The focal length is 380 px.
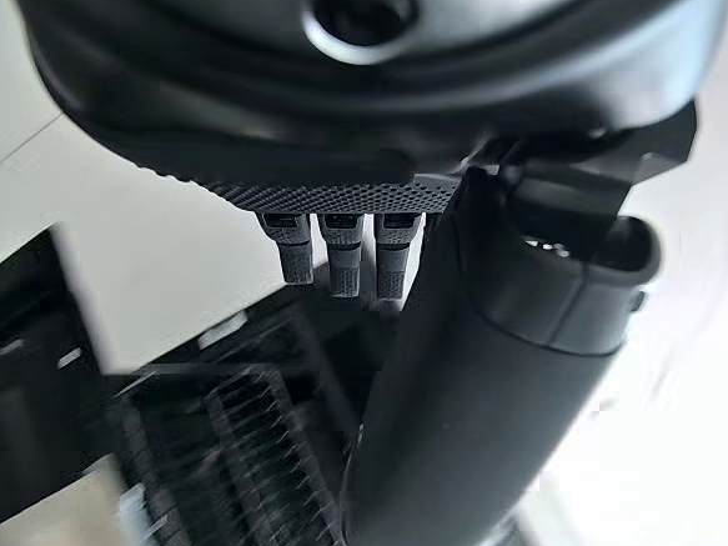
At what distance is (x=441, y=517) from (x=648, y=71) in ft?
0.298

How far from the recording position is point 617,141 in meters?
0.053

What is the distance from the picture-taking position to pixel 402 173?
6.3 cm

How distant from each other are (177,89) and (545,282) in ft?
0.190

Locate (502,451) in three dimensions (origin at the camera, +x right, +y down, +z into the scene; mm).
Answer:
(27, 35, 72)

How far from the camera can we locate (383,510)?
89mm

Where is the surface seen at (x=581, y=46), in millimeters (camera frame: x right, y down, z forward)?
(25, -26, 43)

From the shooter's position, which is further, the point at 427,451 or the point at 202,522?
the point at 202,522

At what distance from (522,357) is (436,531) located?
0.174 ft

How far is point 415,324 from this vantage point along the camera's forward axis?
75mm

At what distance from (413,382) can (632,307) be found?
1.60 inches

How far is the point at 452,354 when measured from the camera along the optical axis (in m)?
0.068

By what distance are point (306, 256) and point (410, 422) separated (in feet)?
0.316

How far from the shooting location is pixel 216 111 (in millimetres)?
52

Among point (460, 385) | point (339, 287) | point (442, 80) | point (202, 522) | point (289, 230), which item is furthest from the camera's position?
point (202, 522)

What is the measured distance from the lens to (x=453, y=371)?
0.069 meters

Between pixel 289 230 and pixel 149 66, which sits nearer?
pixel 149 66

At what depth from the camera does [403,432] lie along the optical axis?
0.078 meters

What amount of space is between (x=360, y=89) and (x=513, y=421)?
0.203 ft

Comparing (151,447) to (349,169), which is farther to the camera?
(151,447)

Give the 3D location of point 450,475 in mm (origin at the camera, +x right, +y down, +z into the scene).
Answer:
(18, 43, 78)

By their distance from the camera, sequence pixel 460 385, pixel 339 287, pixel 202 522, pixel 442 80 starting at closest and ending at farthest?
pixel 442 80 → pixel 460 385 → pixel 339 287 → pixel 202 522

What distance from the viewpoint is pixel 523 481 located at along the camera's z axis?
0.076m
